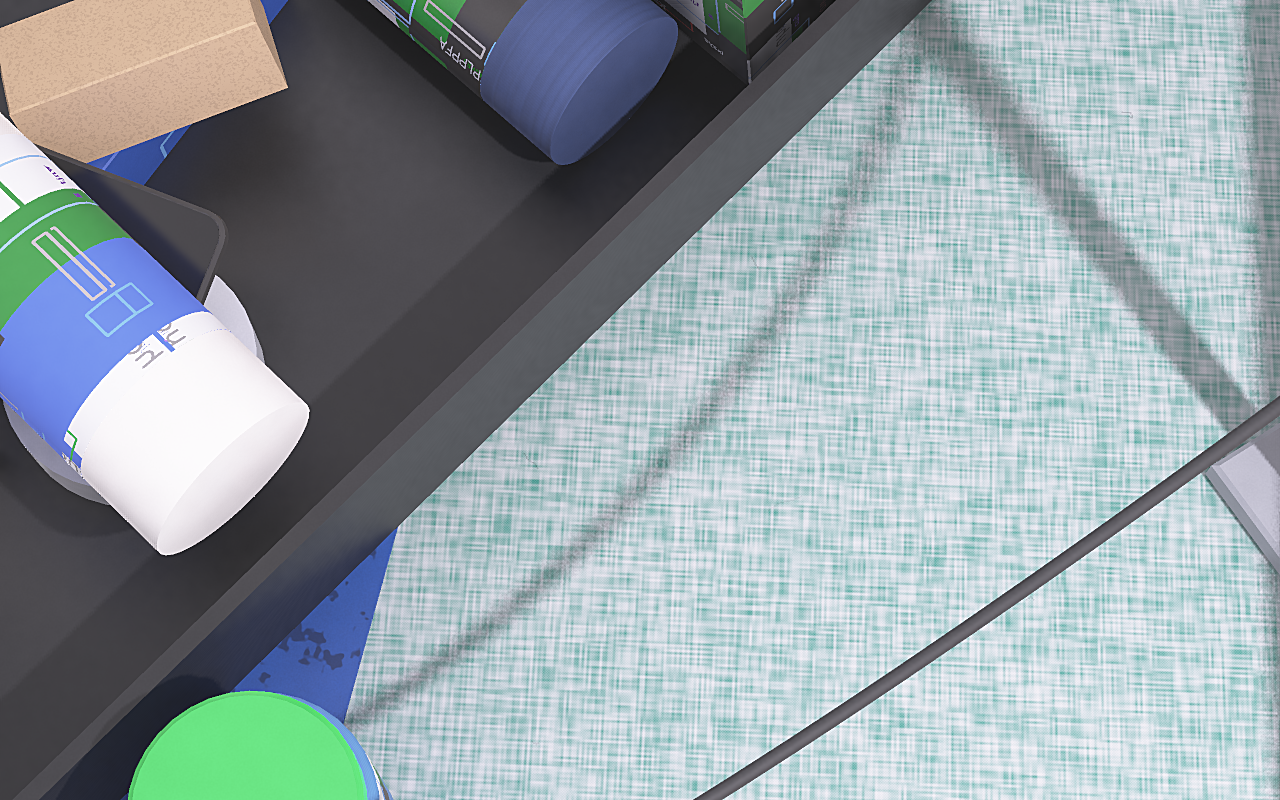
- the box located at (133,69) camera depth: 92.0 cm.
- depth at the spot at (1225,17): 102.4 cm.
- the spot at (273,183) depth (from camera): 99.5 cm.
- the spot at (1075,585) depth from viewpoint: 94.1 cm.
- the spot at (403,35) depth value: 101.8 cm.
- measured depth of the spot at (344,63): 101.4 cm.
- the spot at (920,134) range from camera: 100.7 cm.
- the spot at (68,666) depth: 92.7 cm.
